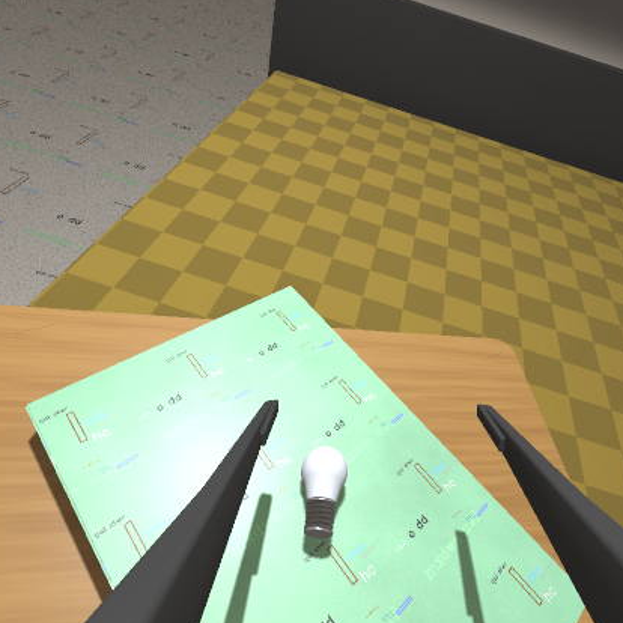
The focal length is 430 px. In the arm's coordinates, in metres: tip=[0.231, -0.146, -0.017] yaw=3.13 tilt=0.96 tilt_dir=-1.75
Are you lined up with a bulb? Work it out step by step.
Bulb: pixel (322, 489)
Going straight down, the gripper lands at: (344, 466)
Error right in the picture ≈ -0.012 m
Error up in the picture ≈ -0.018 m
Picture right, in the arm's axes = (cos(yaw), sin(yaw)) = (cos(3.13), sin(3.13)) = (-1.000, 0.012)
Picture up, in the arm's axes = (-sin(yaw), cos(yaw)) = (-0.012, -1.000)
Move = error right * picture right + error up * picture up = -0.012 * (-1.000, 0.012) + (-0.018) * (-0.012, -1.000) = (0.012, 0.018) m
Goal = tip + move = (0.231, -0.146) + (0.012, 0.018) = (0.243, -0.128) m
Length of the move = sqrt(0.012^2 + 0.018^2) = 0.022 m
Lined up (within 0.02 m)? 0.022 >= 0.02, so no
